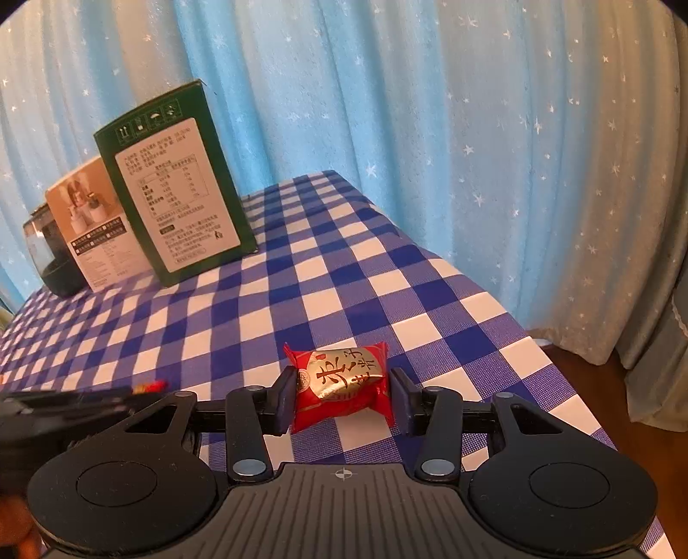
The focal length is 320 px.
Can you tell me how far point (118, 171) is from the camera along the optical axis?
0.25 metres

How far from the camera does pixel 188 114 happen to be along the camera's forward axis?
24.7cm

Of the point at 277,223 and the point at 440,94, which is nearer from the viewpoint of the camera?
the point at 277,223

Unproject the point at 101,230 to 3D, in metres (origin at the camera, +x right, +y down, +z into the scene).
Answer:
(-0.336, -0.093, 0.347)

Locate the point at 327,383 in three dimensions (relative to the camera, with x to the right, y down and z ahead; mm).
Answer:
(-6, 35, 129)

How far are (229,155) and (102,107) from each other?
36.1 cm

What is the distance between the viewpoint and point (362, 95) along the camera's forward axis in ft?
1.75

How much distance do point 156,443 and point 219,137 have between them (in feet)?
0.99

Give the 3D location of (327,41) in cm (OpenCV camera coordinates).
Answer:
(-2.7, -43.5, 42.0)

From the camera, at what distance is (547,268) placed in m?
0.78

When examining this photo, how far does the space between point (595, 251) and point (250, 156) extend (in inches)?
36.86

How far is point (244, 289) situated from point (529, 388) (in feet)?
0.82

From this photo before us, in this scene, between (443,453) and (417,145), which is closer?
(443,453)

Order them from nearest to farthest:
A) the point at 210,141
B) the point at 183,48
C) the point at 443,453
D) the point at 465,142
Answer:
the point at 443,453 → the point at 210,141 → the point at 183,48 → the point at 465,142

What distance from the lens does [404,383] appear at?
11.3 cm

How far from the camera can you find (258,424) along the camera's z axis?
0.07 m

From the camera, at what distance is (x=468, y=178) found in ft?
1.95

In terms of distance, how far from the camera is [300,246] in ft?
1.10

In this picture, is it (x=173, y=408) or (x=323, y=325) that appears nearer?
(x=173, y=408)

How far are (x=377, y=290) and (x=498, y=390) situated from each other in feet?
0.40

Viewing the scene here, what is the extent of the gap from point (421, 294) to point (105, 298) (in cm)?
40.6

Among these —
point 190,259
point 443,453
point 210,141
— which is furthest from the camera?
point 190,259

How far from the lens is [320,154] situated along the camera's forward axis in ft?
1.84
